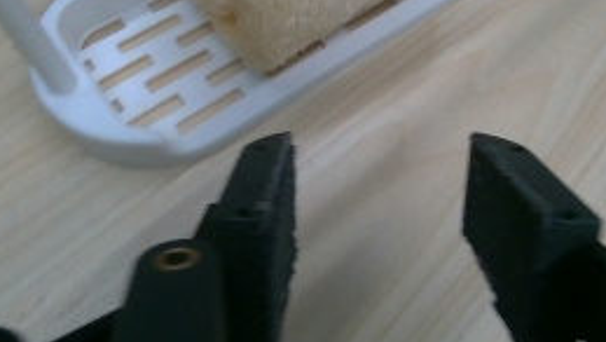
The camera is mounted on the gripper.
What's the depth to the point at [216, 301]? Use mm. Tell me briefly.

Seen from the camera, the point at [216, 301] lies at a depth of 63 mm.

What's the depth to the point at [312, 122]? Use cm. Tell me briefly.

The point at [312, 122] lies at roughly 15.2 cm from the camera.

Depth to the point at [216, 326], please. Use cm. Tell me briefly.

The point at [216, 326] appears at a camera distance of 5.9 cm.

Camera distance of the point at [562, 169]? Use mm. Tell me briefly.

The point at [562, 169] lies at roughly 146 mm from the camera.

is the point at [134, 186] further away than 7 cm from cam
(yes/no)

yes

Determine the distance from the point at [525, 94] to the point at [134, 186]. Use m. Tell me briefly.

The straight-line distance between the point at [525, 94] and the point at [134, 186] is 0.121 m.

